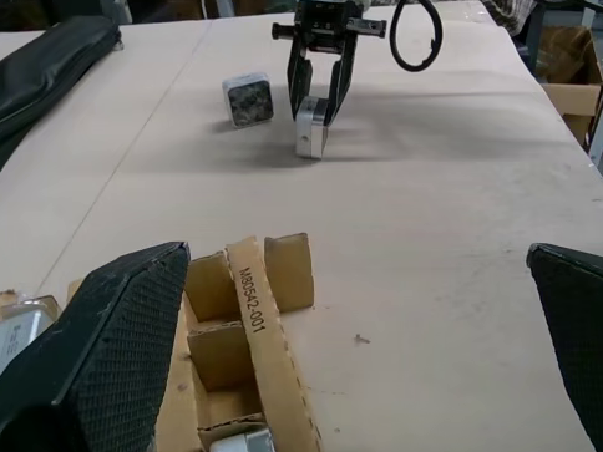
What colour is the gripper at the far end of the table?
The gripper is black.
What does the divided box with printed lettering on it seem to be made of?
Cardboard
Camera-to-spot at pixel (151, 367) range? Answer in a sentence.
I'd say 8 cm.
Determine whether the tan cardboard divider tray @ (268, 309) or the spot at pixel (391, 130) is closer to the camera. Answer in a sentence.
The closer one is the tan cardboard divider tray @ (268, 309).
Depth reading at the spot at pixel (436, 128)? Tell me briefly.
42 cm, roughly.
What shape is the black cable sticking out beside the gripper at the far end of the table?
A curved loop
